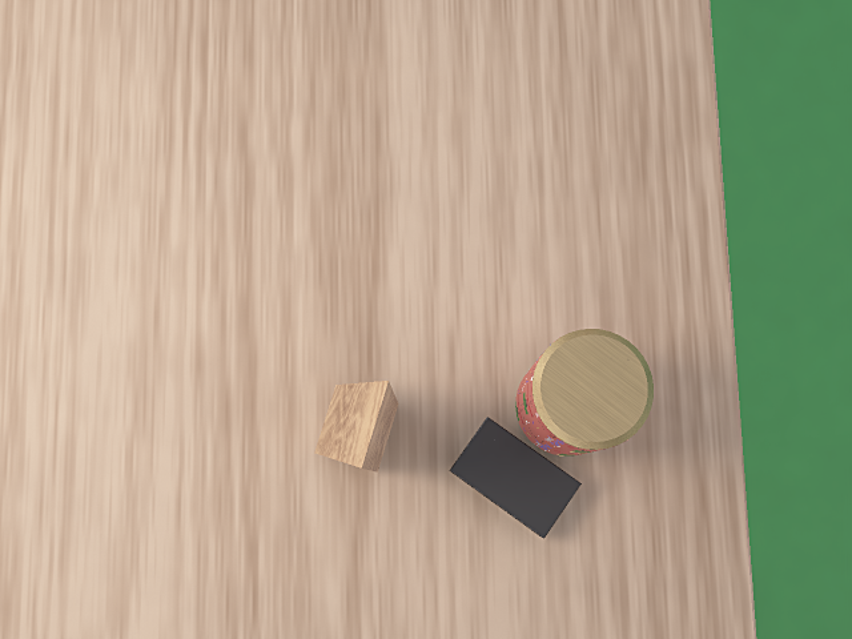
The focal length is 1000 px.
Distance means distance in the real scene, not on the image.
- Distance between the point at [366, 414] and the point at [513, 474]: 13.4 cm
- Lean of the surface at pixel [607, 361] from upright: 90°
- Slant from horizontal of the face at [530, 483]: 0°
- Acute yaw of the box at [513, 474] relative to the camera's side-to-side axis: 36°
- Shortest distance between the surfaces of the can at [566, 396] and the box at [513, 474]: 0.4 cm
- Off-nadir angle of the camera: 10°
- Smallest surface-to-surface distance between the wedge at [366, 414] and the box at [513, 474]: 4.4 cm
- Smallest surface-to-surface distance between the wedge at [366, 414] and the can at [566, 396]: 7.7 cm
